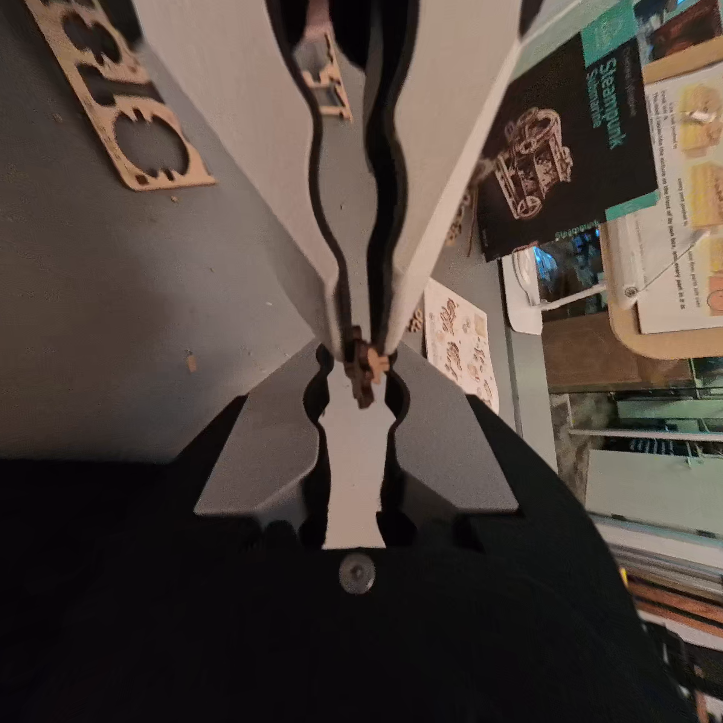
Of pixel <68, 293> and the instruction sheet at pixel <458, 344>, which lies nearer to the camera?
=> pixel <68, 293>
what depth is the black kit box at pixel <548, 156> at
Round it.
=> 35 cm
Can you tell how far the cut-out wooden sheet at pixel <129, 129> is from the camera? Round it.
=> 14 cm
